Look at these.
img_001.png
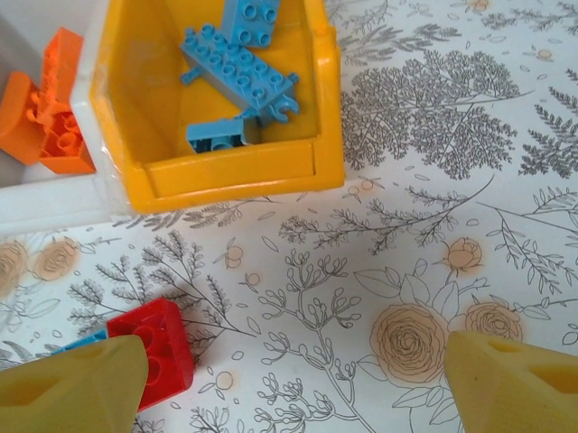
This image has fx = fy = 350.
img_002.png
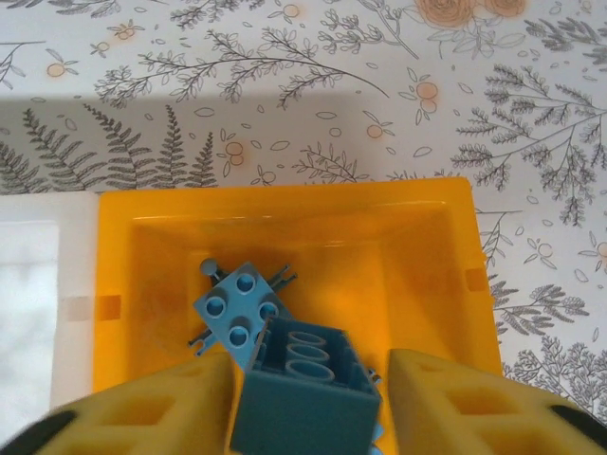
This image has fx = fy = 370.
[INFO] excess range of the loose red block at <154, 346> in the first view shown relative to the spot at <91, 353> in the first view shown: 9 centimeters
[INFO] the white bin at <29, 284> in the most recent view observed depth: 17 centimeters
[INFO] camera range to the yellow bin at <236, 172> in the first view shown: 19 centimeters
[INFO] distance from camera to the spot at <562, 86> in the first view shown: 23 centimeters
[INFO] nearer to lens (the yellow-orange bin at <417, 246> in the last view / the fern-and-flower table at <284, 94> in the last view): the yellow-orange bin
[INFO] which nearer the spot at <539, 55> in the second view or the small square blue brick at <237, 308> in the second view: the small square blue brick at <237, 308> in the second view
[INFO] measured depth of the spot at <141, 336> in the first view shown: 18 centimeters
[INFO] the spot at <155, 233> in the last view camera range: 12 centimeters
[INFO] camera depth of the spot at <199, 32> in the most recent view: 21 centimeters
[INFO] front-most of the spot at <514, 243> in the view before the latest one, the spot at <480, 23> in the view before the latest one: the spot at <514, 243> in the view before the latest one
